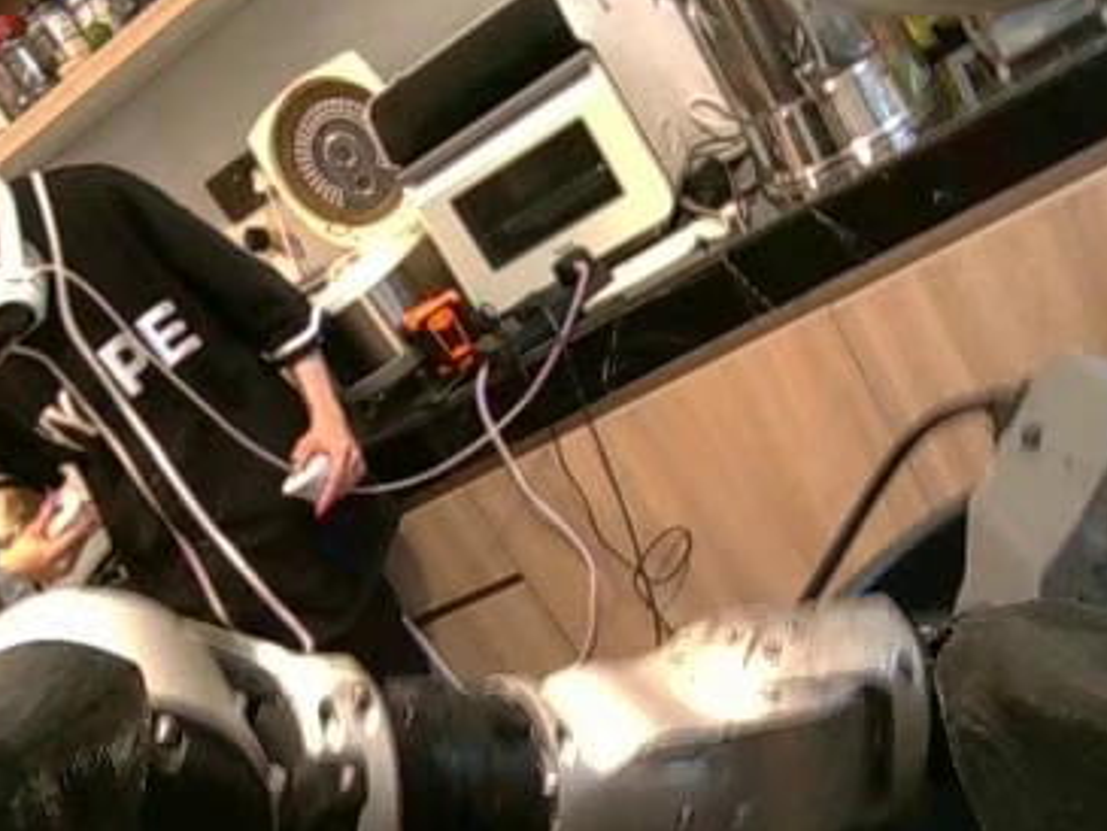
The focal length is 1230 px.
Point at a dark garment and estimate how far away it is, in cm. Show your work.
Position in the image: (92, 407)
Opposite edges: (112, 541), (281, 279)
Apparent size = √((281 − 112)² + (541 − 279)²) = 312 px
Actual size ≈ 32.5 cm
Distance from the camera = focal length × actual size / apparent size = 1230 × 32.5 / 312 = 128.1 cm
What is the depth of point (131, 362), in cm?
123.0
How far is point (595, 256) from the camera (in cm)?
132.2
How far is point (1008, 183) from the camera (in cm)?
104.2
